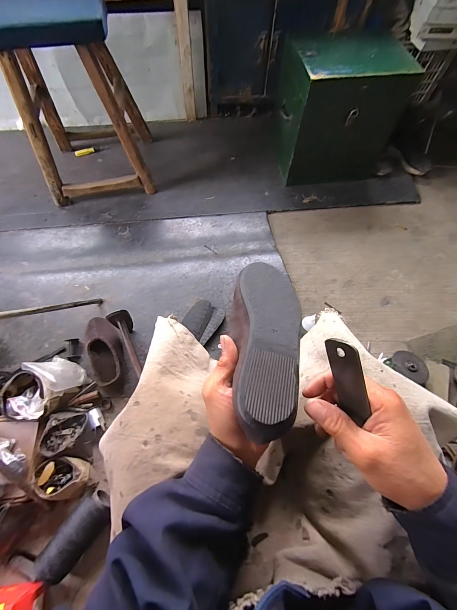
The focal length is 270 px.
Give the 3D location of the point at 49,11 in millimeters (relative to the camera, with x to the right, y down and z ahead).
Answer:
(-405, -664, 620)

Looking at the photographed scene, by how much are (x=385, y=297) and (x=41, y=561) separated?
42.67 inches

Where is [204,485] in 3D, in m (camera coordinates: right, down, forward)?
(-0.024, 0.175, 0.266)

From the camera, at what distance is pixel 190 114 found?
1.134 metres

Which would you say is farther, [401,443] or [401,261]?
[401,261]

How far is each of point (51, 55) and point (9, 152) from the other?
37.5 cm

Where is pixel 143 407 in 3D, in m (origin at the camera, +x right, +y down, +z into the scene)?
(-0.108, 0.130, 0.345)

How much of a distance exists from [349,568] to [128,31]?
1.392 metres

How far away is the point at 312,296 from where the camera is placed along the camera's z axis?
893 millimetres

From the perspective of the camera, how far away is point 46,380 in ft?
2.129

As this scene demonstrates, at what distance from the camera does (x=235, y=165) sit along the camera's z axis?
1090 millimetres

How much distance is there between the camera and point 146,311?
0.823 meters

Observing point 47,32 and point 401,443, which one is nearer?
point 401,443

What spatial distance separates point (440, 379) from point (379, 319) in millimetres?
224

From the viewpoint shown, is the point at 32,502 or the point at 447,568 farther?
the point at 32,502

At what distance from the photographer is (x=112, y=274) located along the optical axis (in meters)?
0.874

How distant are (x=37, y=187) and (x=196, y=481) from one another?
1156mm

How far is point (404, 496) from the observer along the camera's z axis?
0.214m

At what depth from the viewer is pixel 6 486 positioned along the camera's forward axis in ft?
1.884

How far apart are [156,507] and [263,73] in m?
1.329

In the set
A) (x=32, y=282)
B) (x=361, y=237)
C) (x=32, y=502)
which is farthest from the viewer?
(x=361, y=237)

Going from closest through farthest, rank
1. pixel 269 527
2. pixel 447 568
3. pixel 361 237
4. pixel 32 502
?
1. pixel 447 568
2. pixel 269 527
3. pixel 32 502
4. pixel 361 237

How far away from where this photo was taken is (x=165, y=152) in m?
1.086
